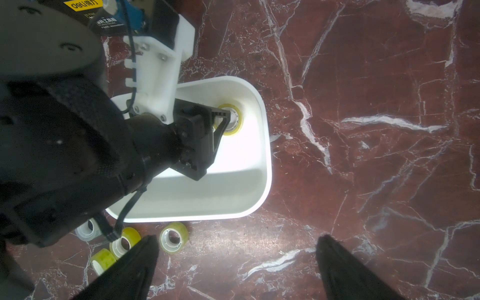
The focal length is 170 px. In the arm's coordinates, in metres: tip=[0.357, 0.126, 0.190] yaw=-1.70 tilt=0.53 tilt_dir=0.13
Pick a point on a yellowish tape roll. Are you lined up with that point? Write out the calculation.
Yellowish tape roll: at (130, 234)
Going straight down, the gripper lands at: (252, 189)
Offset right in the picture ≈ -0.211 m
Offset up in the picture ≈ -0.083 m
Picture right, in the arm's axes = (cos(yaw), sin(yaw)) = (cos(-1.70), sin(-1.70)) = (-0.129, -0.992)
Picture up, in the arm's axes = (-sin(yaw), cos(yaw)) = (0.992, -0.129)
Move = offset right × picture right + offset up × picture up = -0.211 × (-0.129, -0.992) + (-0.083) × (0.992, -0.129) = (-0.055, 0.220) m
New position = tip + move = (0.357, 0.126) + (-0.055, 0.220) = (0.302, 0.346) m
Distance to move = √((-0.055)² + 0.220²) = 0.227 m
Lined up (within 0.02 m)? 0.227 ≥ 0.02, so no
